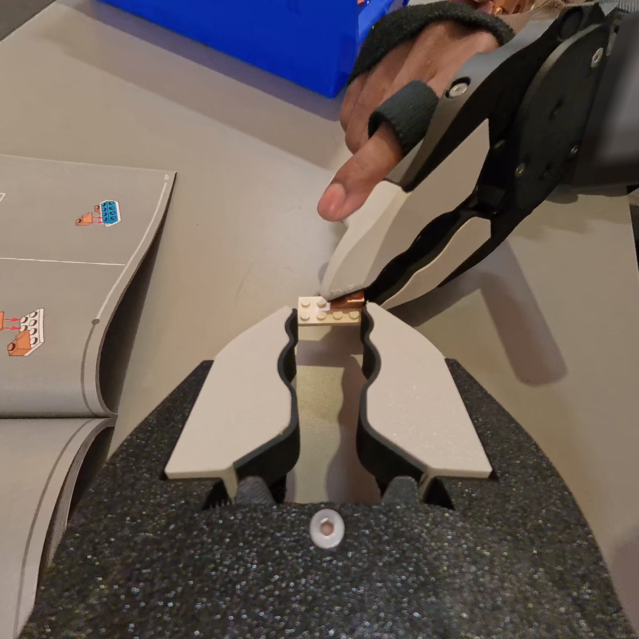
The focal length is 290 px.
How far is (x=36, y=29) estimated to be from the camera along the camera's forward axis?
27.9 cm

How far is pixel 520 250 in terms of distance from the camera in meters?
0.229

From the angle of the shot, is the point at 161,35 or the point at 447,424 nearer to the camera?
the point at 447,424

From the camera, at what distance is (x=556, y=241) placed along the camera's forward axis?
0.774 feet

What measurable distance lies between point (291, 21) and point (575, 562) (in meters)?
0.342

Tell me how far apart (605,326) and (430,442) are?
9.24 inches

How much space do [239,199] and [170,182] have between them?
0.051 metres

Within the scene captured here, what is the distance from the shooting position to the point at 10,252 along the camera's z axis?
177 mm

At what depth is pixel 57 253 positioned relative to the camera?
17.9 cm

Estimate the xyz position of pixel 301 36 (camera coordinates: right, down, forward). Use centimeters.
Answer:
(-1.3, -22.7, 24.5)

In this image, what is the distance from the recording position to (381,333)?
0.105 m

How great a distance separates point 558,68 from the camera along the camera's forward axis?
0.107m

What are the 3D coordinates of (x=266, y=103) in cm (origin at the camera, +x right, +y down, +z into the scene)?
(-4.6, -19.2, 27.1)

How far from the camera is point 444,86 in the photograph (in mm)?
124

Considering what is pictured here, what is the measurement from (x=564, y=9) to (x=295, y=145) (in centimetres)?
18.8

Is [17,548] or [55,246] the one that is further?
[55,246]

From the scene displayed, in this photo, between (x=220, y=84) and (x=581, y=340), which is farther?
(x=220, y=84)
